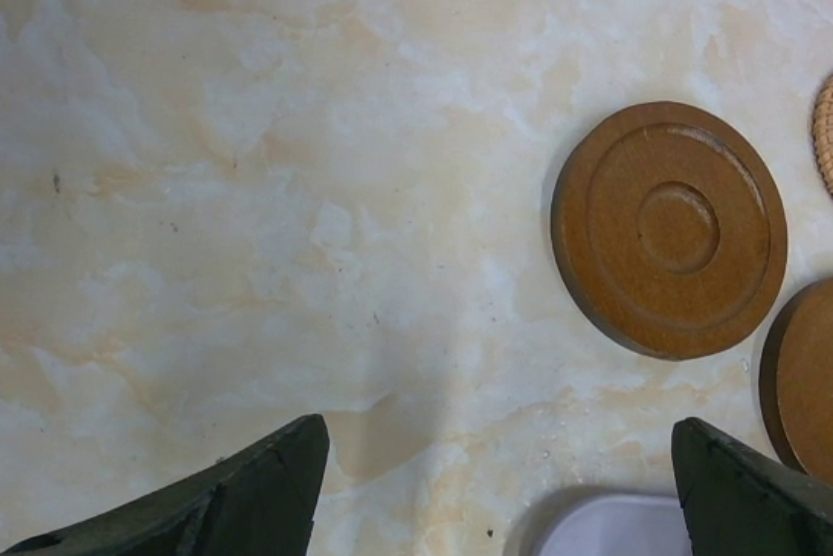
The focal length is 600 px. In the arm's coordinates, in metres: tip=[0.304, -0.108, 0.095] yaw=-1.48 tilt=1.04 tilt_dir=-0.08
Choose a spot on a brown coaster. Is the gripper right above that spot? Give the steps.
Brown coaster: pixel (668, 225)
Going straight down, the gripper lands at: (444, 437)
Offset right in the image ≈ 0.095 m
Offset up in the image ≈ 0.090 m
Image right, in the arm's axes = (cos(yaw), sin(yaw)) = (cos(-1.48), sin(-1.48)) = (0.091, -0.996)
Image up, in the arm's axes = (-sin(yaw), cos(yaw)) = (0.996, 0.091)
Move = offset right × image right + offset up × image up = 0.095 × (0.091, -0.996) + 0.090 × (0.996, 0.091) = (0.098, -0.086) m
New position = tip + move = (0.304, -0.108) + (0.098, -0.086) = (0.402, -0.194) m
Distance to move = √(0.098² + (-0.086)²) = 0.130 m
Lined up (within 0.02 m)? 0.130 ≥ 0.02, so no
